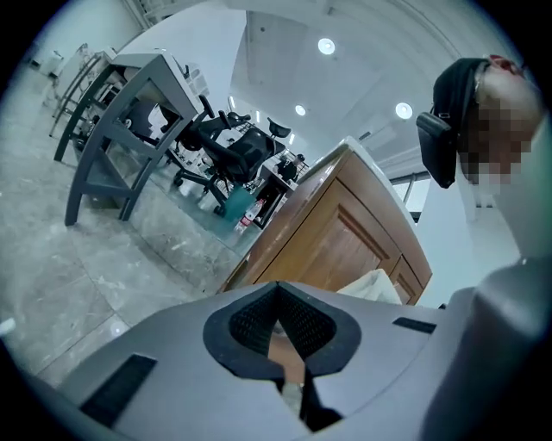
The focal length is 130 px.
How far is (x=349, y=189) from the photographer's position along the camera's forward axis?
229mm

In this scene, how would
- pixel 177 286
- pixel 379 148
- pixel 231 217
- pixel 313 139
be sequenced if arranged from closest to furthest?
1. pixel 177 286
2. pixel 231 217
3. pixel 379 148
4. pixel 313 139

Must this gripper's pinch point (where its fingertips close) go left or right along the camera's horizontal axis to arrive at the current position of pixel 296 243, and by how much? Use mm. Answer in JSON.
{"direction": "right", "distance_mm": 28}

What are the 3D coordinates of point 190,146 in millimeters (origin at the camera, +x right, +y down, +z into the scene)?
(-906, -745, 1133)

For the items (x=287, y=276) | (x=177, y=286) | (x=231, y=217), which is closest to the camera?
(x=287, y=276)

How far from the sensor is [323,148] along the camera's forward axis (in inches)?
264.95

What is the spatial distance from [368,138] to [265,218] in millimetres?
5724

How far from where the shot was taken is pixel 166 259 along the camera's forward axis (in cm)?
58.2

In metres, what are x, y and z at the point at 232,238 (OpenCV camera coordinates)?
(-0.270, 0.132, 0.781)

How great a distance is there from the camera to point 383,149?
4249 mm

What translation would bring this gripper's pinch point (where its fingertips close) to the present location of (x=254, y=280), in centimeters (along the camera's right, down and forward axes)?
(-4.7, 6.0, 10.7)

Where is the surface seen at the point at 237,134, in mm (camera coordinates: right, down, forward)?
(-1993, -4309, 5994)

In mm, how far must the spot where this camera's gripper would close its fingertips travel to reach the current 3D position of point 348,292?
110

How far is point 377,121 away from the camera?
363.4cm

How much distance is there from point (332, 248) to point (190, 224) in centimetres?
64.8

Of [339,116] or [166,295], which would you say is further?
[339,116]

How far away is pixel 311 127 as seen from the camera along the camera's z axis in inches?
240.74

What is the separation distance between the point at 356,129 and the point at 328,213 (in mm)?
6903

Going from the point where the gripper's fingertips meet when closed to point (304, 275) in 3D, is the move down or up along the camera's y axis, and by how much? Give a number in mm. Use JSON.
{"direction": "down", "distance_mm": 56}

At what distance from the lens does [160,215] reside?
1.875ft

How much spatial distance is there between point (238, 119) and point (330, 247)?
1.898m

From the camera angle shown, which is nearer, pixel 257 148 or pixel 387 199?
pixel 387 199

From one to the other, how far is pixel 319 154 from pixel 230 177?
7.206m

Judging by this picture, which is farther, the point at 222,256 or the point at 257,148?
the point at 257,148

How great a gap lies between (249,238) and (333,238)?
0.899m

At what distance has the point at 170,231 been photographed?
22.90 inches

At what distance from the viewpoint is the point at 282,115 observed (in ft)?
20.944
